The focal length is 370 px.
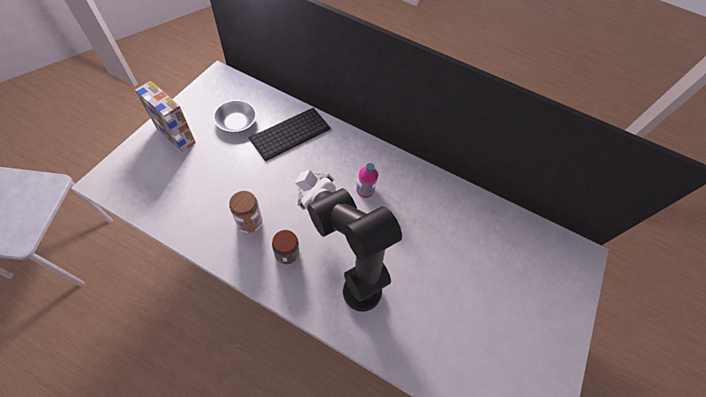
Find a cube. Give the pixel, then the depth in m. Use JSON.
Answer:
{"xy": [306, 180], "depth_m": 1.186}

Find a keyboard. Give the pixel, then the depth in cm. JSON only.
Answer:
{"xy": [288, 134], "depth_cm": 148.1}

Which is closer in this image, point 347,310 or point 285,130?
point 347,310

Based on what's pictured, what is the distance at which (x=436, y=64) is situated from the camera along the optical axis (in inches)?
47.32

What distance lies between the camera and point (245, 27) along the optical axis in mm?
1504

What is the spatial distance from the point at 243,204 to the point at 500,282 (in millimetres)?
887

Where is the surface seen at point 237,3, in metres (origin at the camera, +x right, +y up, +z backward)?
(-0.440, 0.743, -1.427)

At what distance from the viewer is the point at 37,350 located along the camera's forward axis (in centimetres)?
185.8

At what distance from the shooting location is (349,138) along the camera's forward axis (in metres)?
1.519

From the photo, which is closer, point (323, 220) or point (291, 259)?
point (323, 220)

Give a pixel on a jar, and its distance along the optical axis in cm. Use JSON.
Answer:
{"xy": [285, 246], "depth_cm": 115.5}

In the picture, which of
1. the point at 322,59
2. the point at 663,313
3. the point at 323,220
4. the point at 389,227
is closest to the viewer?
the point at 389,227

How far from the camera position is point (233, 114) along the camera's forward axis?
1.522 metres

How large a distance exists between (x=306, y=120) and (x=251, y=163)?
0.949ft

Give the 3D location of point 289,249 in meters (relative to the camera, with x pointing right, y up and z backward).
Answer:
(-0.195, -0.156, -1.153)

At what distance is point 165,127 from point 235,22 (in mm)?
527

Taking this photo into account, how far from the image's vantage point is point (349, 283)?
42.49 inches

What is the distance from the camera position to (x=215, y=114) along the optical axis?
147.0cm

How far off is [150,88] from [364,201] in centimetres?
84.1

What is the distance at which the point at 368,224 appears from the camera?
2.749 ft
